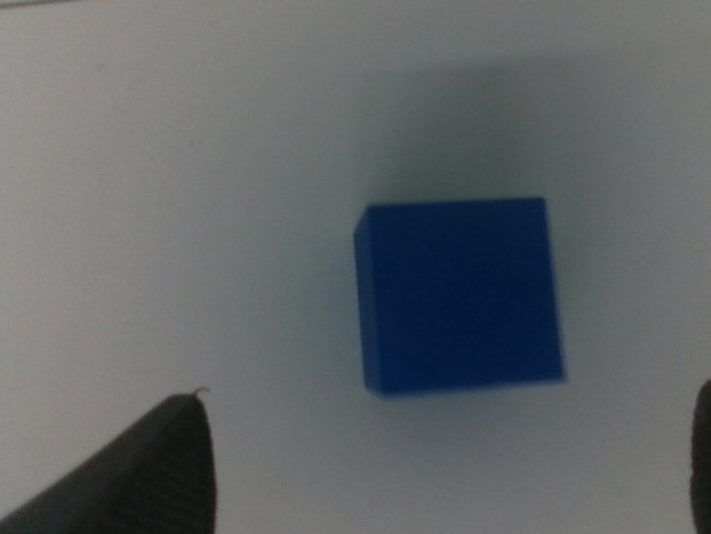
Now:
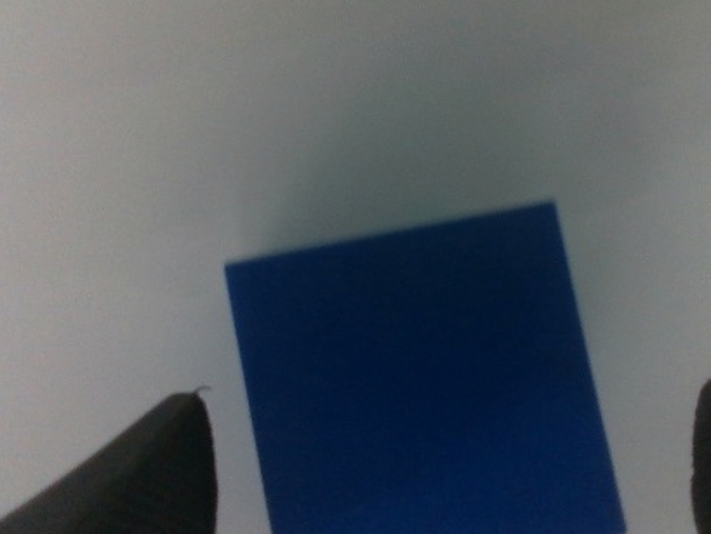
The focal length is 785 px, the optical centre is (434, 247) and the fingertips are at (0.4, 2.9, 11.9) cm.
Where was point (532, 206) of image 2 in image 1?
[532, 199]
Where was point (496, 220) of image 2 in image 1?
[511, 200]
